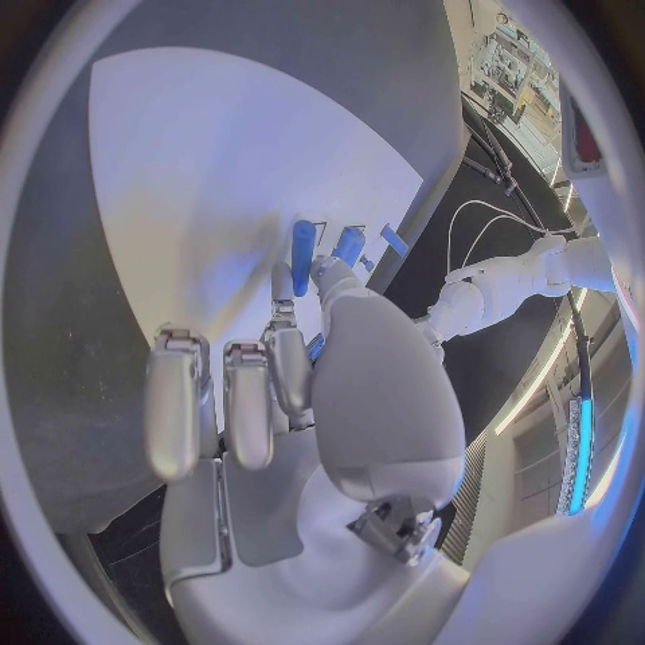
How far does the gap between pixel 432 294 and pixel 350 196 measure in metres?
0.734

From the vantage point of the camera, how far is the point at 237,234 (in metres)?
0.097

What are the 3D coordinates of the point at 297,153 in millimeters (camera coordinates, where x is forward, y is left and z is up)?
(89, 11, 79)

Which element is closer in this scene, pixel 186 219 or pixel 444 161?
pixel 186 219

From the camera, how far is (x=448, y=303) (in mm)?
323

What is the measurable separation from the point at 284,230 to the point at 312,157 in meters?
0.045

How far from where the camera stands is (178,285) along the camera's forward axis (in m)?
0.085

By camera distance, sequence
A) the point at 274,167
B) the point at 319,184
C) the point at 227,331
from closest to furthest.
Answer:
the point at 274,167 → the point at 319,184 → the point at 227,331

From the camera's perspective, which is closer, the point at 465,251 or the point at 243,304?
the point at 243,304

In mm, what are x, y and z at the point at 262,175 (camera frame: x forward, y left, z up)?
(84, 29, 64)

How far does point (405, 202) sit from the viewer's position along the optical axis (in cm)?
25.8

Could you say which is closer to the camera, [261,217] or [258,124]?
[258,124]

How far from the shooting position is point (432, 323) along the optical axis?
0.353 m

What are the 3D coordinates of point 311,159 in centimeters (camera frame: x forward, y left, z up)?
(9.8, 0.3, 8.2)

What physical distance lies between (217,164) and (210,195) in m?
0.013

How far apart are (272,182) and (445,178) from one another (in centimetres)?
55.9

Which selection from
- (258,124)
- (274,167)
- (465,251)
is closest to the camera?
(258,124)

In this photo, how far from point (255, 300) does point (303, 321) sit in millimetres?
118

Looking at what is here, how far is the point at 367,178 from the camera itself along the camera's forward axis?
0.150 m

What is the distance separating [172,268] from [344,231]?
12.8 cm

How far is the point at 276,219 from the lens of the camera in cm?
11.2

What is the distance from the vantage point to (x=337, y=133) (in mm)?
96

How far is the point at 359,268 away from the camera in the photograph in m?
0.277
